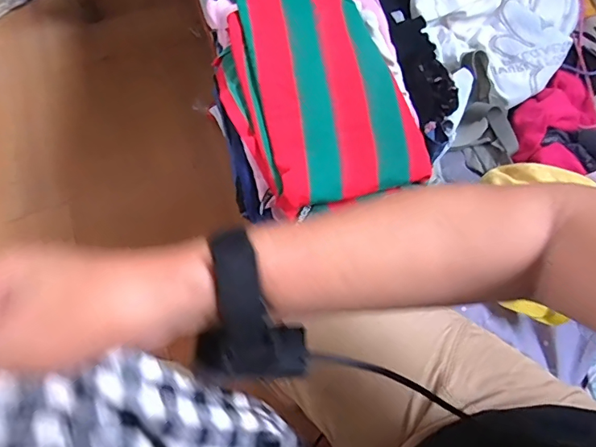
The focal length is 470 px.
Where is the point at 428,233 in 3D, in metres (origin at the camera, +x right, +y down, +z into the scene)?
(0.077, 0.006, 0.270)

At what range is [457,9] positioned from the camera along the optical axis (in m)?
0.668

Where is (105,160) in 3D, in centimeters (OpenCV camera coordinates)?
(-46.7, -16.0, 124.0)

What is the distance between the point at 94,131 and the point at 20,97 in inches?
9.35

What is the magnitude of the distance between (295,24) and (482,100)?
294 mm

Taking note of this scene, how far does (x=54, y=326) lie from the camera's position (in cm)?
25.2

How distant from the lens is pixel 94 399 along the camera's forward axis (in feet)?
0.887

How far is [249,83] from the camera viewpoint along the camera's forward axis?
1.728 feet

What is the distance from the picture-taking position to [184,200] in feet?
3.991

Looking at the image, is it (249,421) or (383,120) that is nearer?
(249,421)

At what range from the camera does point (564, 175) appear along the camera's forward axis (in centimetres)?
53.4

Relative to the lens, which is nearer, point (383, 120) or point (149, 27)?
point (383, 120)

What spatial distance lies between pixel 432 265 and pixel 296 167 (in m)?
0.255

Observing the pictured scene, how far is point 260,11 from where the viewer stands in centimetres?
54.6

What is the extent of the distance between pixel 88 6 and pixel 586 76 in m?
1.257

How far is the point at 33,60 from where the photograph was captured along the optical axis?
53.31 inches

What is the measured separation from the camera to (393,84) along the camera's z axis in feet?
1.665

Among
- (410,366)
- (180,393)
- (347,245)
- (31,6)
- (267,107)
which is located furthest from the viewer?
(31,6)

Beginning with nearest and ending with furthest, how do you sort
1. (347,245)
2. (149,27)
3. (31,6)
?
(347,245) → (149,27) → (31,6)

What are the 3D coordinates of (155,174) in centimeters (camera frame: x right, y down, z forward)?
(-34.0, -12.4, 121.7)

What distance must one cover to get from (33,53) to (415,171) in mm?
1273

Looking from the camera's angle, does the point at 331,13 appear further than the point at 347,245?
Yes

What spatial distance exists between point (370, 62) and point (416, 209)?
0.308m
